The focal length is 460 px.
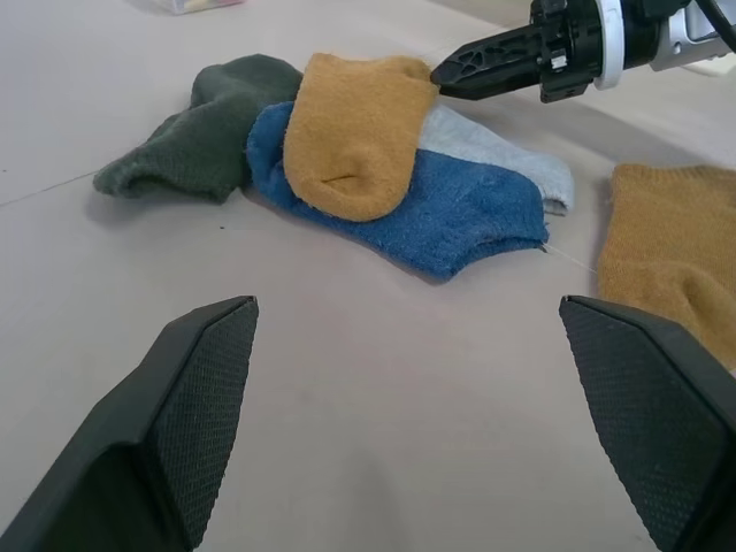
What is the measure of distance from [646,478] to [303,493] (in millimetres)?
104

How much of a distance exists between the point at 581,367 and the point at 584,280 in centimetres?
14.0

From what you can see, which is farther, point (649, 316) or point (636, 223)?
point (636, 223)

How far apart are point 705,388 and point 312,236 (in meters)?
0.19

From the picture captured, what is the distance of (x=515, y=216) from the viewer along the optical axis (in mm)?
232

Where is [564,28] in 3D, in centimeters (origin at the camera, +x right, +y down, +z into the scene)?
(11.8, -15.3, 27.5)

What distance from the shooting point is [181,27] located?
409 millimetres

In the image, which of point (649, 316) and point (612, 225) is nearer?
point (649, 316)

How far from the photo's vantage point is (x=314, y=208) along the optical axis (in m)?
0.24

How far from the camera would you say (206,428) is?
7.3cm

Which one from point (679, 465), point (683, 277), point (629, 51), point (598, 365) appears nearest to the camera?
point (679, 465)

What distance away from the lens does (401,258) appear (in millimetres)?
222

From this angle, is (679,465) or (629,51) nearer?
(679,465)

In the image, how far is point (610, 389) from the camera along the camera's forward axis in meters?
0.08

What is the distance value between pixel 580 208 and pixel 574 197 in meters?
0.01

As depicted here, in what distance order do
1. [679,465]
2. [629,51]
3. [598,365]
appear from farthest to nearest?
[629,51]
[598,365]
[679,465]

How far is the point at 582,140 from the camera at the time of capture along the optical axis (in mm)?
305

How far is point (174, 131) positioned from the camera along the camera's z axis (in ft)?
0.77

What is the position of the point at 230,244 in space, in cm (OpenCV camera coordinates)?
(-6.8, -1.7, 22.2)

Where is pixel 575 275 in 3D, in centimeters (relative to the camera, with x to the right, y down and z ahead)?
(10.0, -0.1, 22.1)

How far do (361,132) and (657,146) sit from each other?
20.6 cm

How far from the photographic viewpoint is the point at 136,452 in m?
0.06

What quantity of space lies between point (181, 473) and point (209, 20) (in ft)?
1.54
